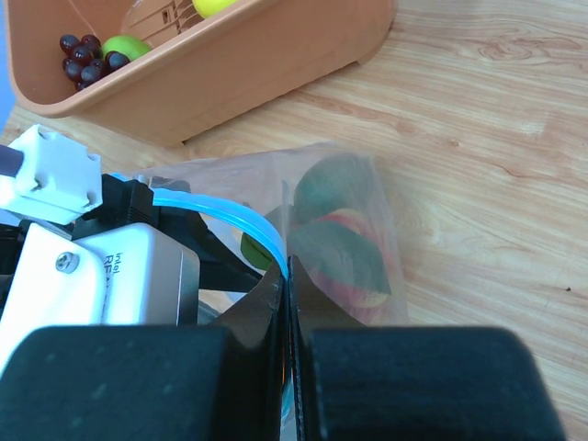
Is point 299,323 farther from the camera than point 119,121, or is it the other way around?
Answer:
Point 119,121.
Is point 494,35 farther from the camera than point 41,265, or is it the other way around?
Answer:
Point 494,35.
Is point 89,96 farther from the camera than point 270,84, or is it the other way around?
Answer:
Point 270,84.
Tell me the distance between the camera and point 36,307. A rough figure will do. Say it as you would aloud.
Answer:
Twelve centimetres.
What is the distance between point 494,35 and point 270,84, measured point to point? A rough figure will do. Say it as you would aloud.
Answer:
Twenty-two centimetres.
How far do you reckon point 41,265 is from point 89,96? A rough figure will do. Say it as you would aloud.
Answer:
Twenty-two centimetres.
Straight-line distance, point 299,323 to point 119,121? A rough figure will do. Say it as you would aloud.
Answer:
Thirty-four centimetres.
